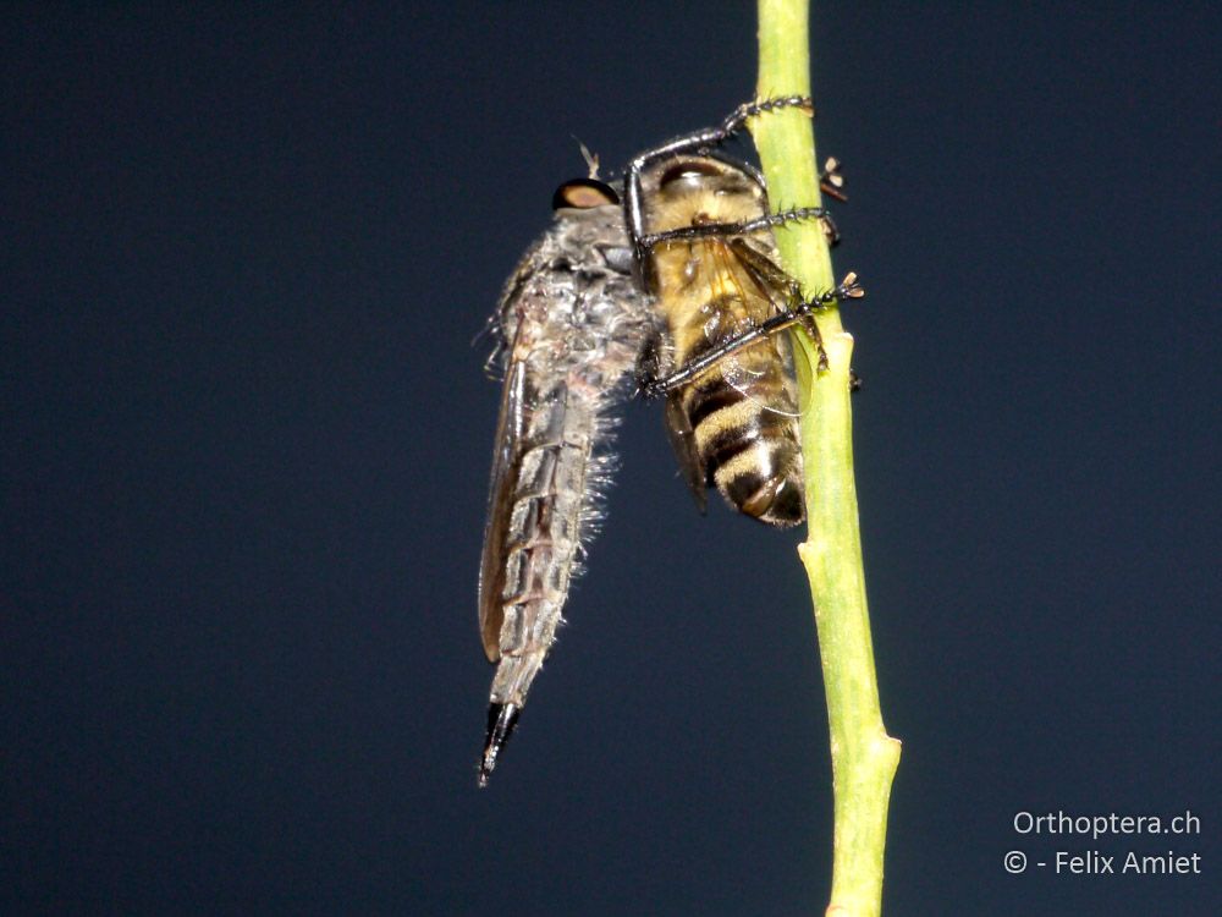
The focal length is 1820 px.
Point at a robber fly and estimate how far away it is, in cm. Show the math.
Position in the image: (655, 333)
Edge pixels: (479, 778), (763, 103)
Span in pixels = √((763 - 479)² + (778 - 103)²) = 732 px
Physical span ≈ 2.5 cm
Distance = focal length × physical span / span in pixels = 1820 × 2.5 / 732 = 6.2 cm
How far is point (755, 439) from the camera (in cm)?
5.9
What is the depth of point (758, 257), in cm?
6.0
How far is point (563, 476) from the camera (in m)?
0.06
